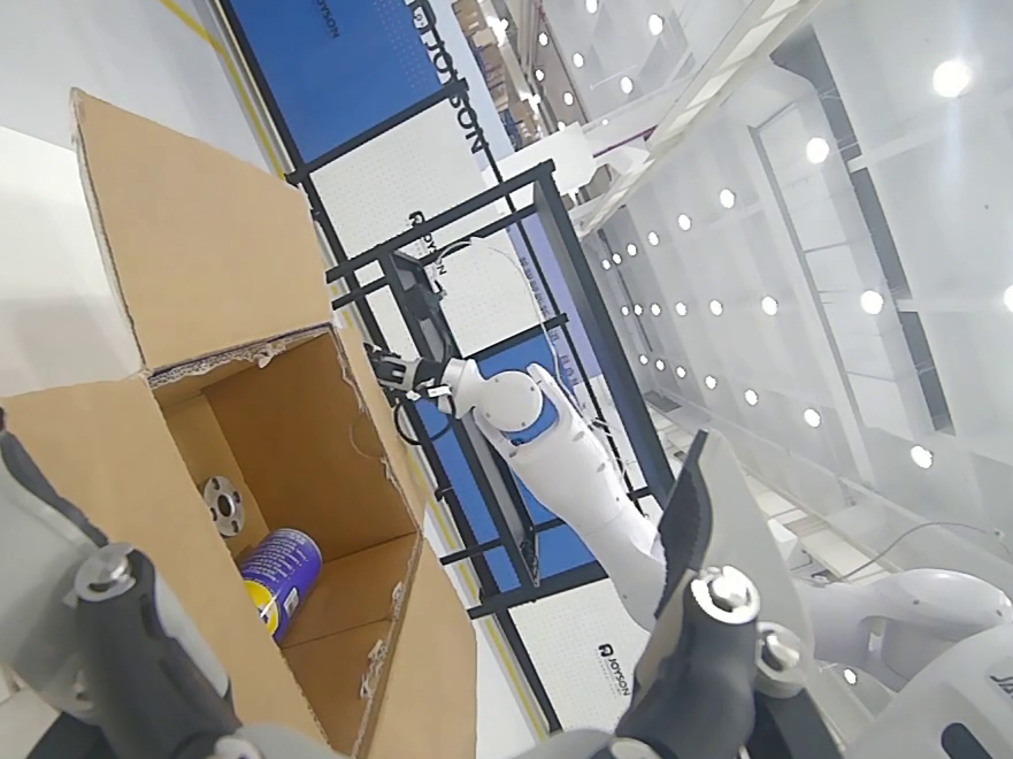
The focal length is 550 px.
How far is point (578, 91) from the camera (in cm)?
598.5
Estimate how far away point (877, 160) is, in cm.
399.0
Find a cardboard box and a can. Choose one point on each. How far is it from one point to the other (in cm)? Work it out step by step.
Cardboard box: pixel (253, 384), depth ≈ 53.1 cm
Can: pixel (283, 566), depth ≈ 46.2 cm
Offset across the image ≈ 16.3 cm
Depth offset = 53.1 - 46.2 = 6.9 cm
Straight-line distance = √(offset across the image² + depth offset²) = √(16.3² + 6.9²) = 17.7 cm
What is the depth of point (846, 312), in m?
4.679
